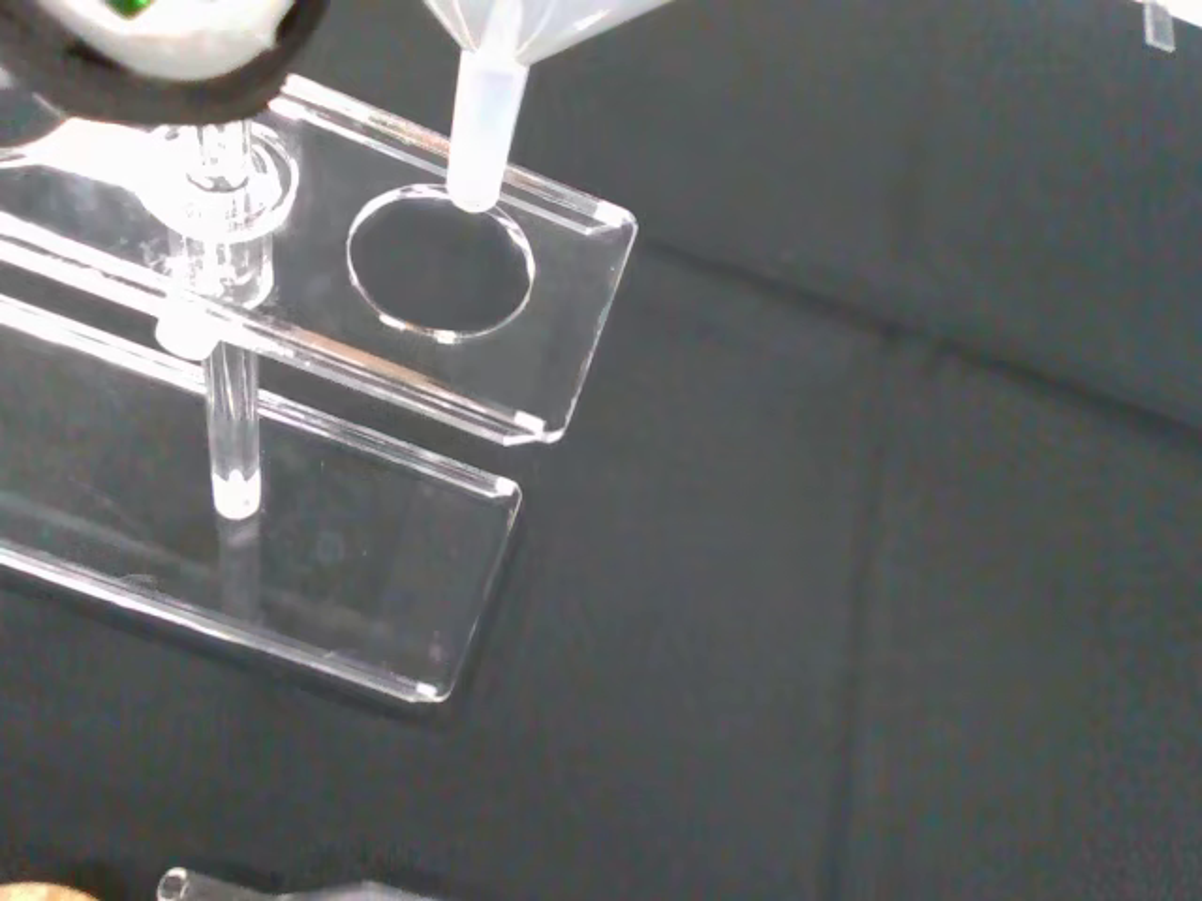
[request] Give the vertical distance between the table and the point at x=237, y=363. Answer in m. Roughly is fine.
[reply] 0.11
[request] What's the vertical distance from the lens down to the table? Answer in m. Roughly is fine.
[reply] 0.41
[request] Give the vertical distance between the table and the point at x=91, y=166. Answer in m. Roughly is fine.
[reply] 0.18
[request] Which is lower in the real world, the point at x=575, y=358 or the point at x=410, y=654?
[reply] point at x=410, y=654
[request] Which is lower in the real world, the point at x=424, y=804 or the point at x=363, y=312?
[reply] point at x=424, y=804
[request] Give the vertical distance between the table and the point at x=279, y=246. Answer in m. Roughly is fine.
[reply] 0.18
